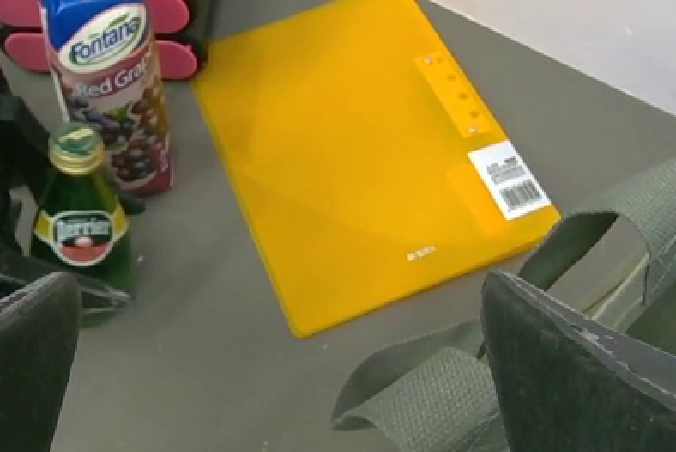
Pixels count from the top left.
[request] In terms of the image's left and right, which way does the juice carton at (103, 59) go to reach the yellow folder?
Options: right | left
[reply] right
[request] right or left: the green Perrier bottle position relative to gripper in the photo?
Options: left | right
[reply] left
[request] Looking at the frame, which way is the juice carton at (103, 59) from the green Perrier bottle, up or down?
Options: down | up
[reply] up
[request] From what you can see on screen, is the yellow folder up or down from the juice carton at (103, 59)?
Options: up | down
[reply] down
